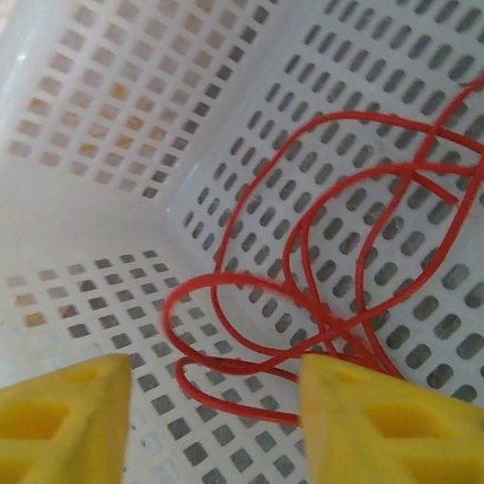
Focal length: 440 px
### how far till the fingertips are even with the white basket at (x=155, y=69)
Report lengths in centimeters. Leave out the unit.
13.7

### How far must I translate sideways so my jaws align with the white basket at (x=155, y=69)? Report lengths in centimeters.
2.8 to the left

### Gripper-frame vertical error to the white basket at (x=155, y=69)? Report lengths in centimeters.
4.3 up

